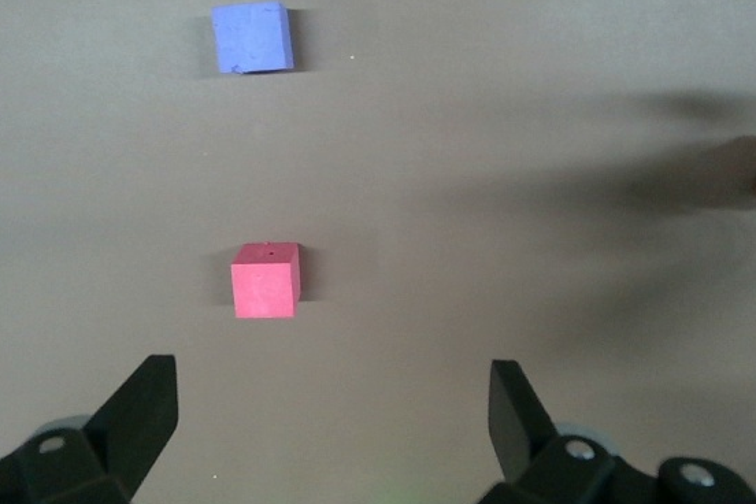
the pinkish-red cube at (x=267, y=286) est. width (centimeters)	6.7
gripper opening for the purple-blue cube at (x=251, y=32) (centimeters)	6.5
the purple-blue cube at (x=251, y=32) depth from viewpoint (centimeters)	47.5
